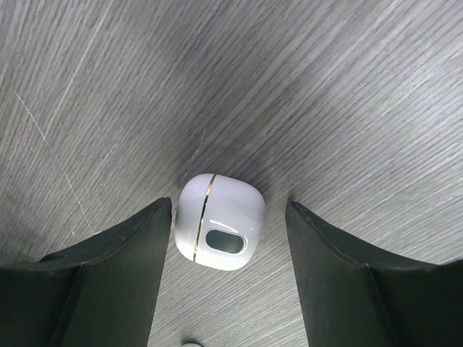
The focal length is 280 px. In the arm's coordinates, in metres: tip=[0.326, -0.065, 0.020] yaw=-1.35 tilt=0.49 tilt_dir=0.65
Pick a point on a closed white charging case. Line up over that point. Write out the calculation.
Closed white charging case: pixel (221, 231)
Spot straight below the gripper: (227, 207)
Offset right in the image ~ 0.001 m
Offset up in the image ~ -0.004 m
Image right, in the arm's axes = (cos(yaw), sin(yaw)) = (cos(-1.35), sin(-1.35)) = (0.219, -0.976)
Image up, in the arm's axes = (-sin(yaw), cos(yaw)) = (0.976, 0.219)
Move = offset right * image right + offset up * image up = 0.001 * (0.219, -0.976) + (-0.004) * (0.976, 0.219) = (-0.004, -0.002) m
Target = tip + move = (0.326, -0.065) + (-0.004, -0.002) = (0.322, -0.067) m
Length of the move = sqrt((-0.004)**2 + (-0.002)**2) = 0.004 m
Lined up already (within 0.02 m)? 0.004 < 0.02, so yes
